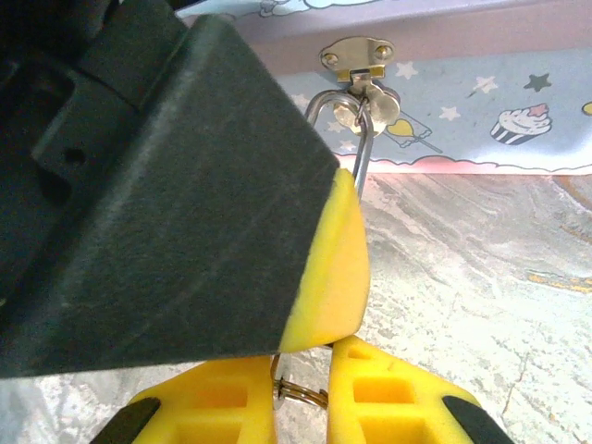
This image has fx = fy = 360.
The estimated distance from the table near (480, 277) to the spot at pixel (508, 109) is 6 cm.
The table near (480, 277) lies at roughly 13 cm from the camera.
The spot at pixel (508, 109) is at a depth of 11 cm.
